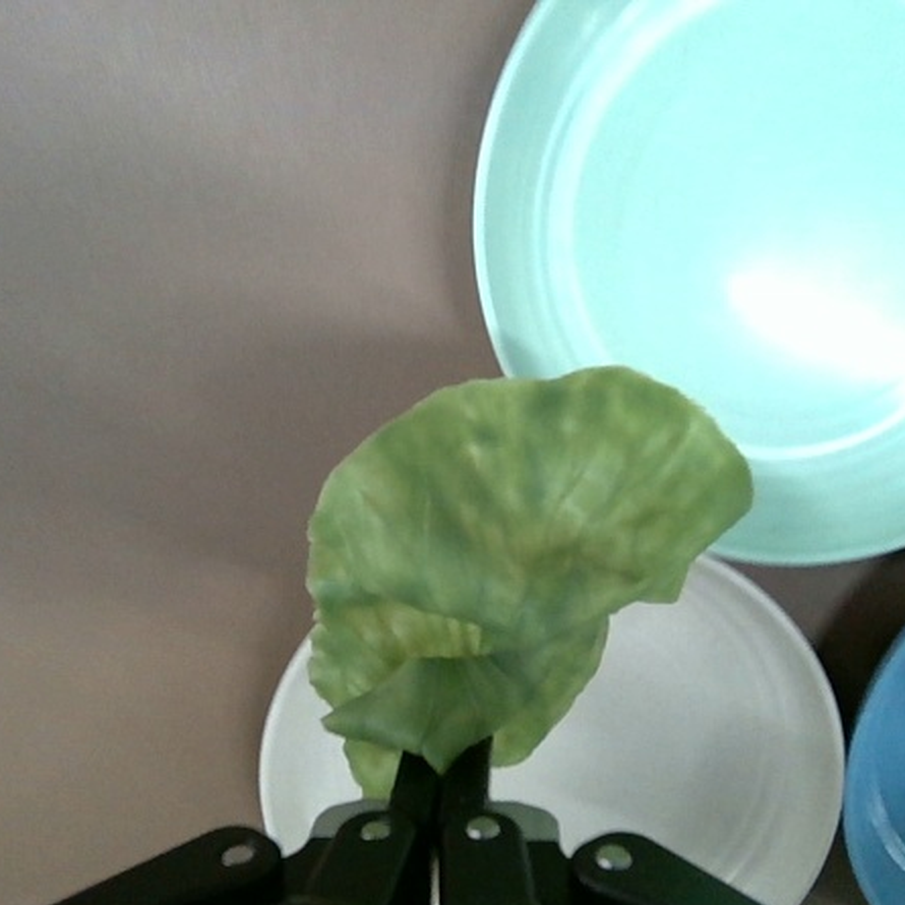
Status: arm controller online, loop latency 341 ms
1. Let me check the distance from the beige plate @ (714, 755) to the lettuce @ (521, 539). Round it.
approximately 17cm
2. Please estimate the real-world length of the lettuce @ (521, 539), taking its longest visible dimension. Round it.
approximately 9cm
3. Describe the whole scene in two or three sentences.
A black gripper at the bottom of the view holds a green lettuce leaf above a white plate. A shiny light turquoise plate sits at the upper right, and part of a blue object shows at the right edge. They are all on a plain grey-brown surface.
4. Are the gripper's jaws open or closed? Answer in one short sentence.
The gripper is closed on the item it is holding.
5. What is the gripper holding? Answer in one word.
Lettuce
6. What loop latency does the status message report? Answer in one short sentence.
The reported loop latency is 341 ms.
